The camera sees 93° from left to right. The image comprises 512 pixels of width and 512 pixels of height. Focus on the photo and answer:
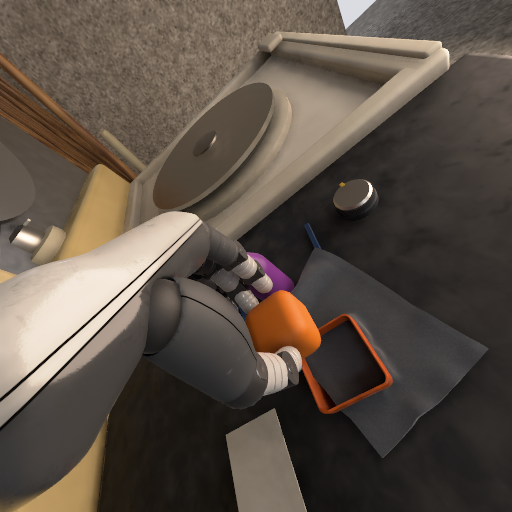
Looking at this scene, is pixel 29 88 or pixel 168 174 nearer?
pixel 168 174

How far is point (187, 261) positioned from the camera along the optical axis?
0.130 meters

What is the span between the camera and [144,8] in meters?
1.777

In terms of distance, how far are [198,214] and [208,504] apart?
668 mm

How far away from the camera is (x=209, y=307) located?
0.106 meters

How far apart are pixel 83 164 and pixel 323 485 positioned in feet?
8.018

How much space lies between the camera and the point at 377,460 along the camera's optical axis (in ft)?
0.946

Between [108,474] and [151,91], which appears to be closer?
[108,474]

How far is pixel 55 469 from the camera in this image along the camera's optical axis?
62mm

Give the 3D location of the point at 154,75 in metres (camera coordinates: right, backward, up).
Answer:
(-0.859, -2.043, 1.527)

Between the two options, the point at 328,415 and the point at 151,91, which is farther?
the point at 151,91

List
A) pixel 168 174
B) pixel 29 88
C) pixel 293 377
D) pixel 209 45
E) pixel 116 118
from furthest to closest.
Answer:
1. pixel 116 118
2. pixel 209 45
3. pixel 29 88
4. pixel 168 174
5. pixel 293 377

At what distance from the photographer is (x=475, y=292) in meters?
0.309

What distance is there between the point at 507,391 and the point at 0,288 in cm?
40.9

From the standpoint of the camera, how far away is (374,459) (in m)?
0.290

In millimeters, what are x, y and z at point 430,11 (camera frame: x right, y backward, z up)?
(1448, -2004, 2029)

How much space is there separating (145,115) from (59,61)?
2.097 feet

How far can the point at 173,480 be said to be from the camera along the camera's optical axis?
16.85 inches

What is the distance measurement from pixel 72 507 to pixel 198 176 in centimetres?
84.3

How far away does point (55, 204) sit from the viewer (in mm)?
1019

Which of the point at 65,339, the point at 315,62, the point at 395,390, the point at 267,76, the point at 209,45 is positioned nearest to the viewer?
the point at 65,339

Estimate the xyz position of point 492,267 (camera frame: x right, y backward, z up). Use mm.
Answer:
(304, -311, -15)

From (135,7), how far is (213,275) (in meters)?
2.521
